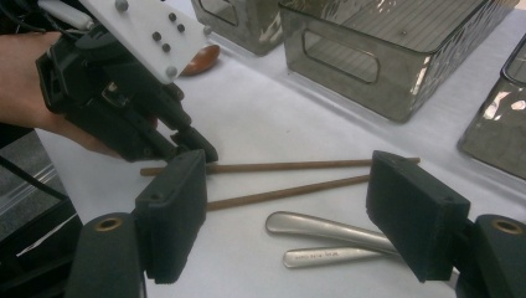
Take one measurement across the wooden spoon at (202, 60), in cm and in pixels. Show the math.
Real size: about 5.2 cm
Opposite edges: (188, 75), (217, 46)
Apparent size = sqrt((217 - 188)^2 + (75 - 46)^2) = 41 px
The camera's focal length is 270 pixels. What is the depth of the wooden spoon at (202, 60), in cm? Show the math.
Distance = focal length * real size / apparent size = 270 * 5.2 / 41 = 34.2 cm
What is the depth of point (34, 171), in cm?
119.6
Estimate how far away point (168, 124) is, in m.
0.227
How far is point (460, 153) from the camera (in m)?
0.221
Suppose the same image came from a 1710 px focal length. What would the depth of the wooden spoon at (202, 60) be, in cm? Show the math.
Distance = focal length * real size / apparent size = 1710 * 5.2 / 41 = 216.9 cm
